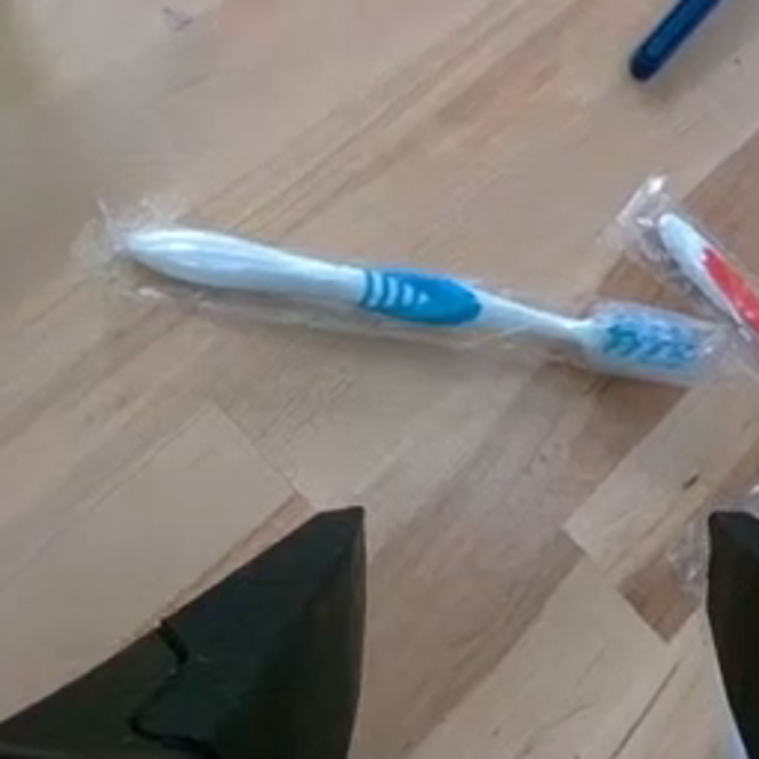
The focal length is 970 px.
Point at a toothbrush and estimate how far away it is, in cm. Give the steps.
Location: (650, 343)
Opposite edges: (130, 253), (714, 355)
Size in pixels = √((714 − 130)² + (355 − 253)²) = 593 px
True size ≈ 16.6 cm
Depth = focal length × true size / size in pixels = 970 × 16.6 / 593 = 27.2 cm
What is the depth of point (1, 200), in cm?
24.7
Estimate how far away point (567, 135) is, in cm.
30.6
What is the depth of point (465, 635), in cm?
25.1
